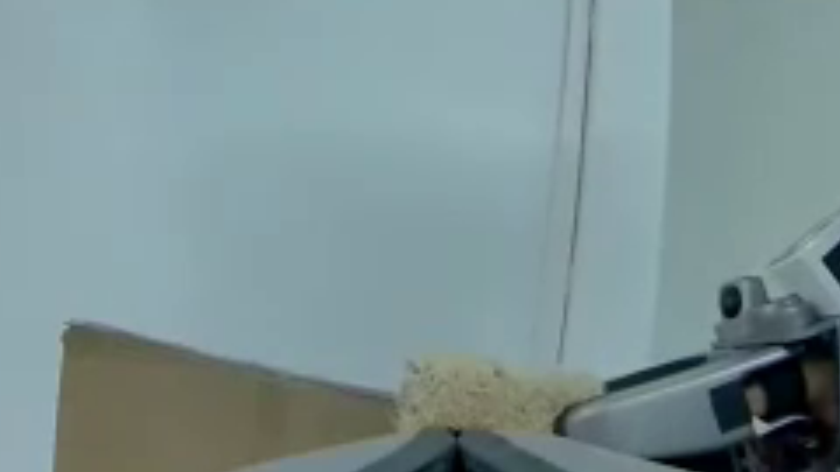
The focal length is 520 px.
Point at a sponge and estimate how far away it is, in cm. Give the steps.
Position in the image: (442, 393)
Opposite edges: (397, 395), (593, 395)
Span in the image = 593 - 397 = 196 px
True span ≈ 8.4 cm
Distance = focal length * true span / span in the image = 520 * 8.4 / 196 = 22.3 cm
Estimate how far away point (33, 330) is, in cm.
58.8
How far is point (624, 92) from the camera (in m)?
0.60
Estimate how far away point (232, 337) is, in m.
0.58
